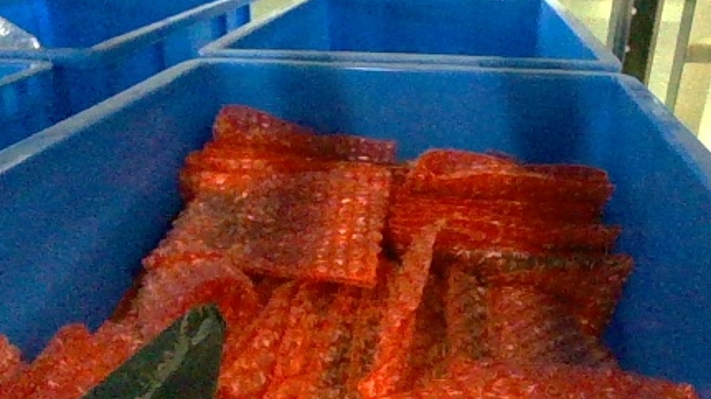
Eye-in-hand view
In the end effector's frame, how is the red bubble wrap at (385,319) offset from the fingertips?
Left by 32 millimetres; down by 158 millimetres; forward by 179 millimetres
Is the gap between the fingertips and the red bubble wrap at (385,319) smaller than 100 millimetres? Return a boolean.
False
